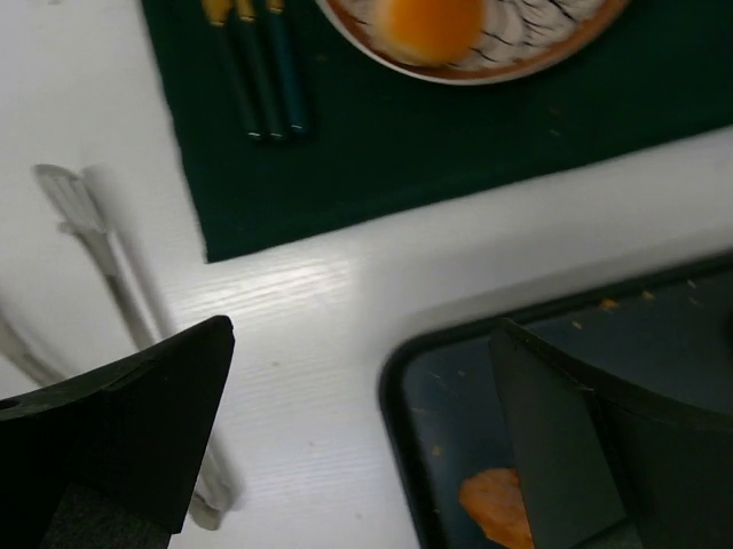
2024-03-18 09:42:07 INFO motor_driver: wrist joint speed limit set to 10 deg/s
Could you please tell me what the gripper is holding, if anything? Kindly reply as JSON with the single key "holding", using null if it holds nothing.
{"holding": null}
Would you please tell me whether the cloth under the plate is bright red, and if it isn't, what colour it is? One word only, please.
Green
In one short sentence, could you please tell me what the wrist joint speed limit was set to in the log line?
The wrist joint speed limit was set to 10 deg/s.
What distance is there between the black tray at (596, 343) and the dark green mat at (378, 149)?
about 19.2 cm
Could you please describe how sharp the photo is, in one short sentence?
The photo is rather soft and blurry overall.
